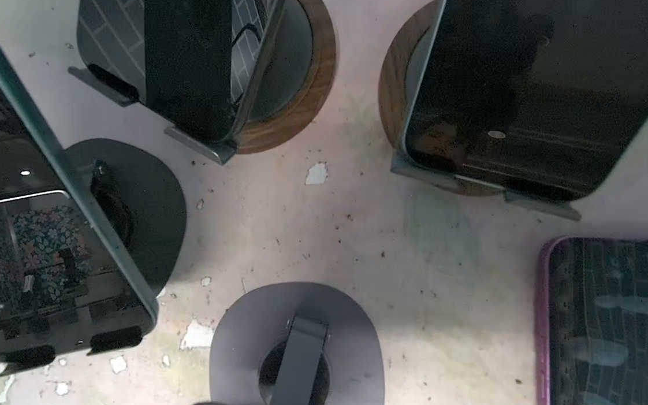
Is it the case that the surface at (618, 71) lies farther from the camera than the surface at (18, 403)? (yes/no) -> no
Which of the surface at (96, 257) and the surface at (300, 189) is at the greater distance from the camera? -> the surface at (300, 189)
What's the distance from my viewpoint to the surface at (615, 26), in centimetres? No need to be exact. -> 12 centimeters
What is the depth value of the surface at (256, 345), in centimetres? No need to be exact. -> 18 centimeters
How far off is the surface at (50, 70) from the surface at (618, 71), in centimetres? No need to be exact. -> 25 centimeters
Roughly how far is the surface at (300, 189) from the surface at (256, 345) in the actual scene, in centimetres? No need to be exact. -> 7 centimeters
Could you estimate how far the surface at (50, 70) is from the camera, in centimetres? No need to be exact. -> 21 centimeters
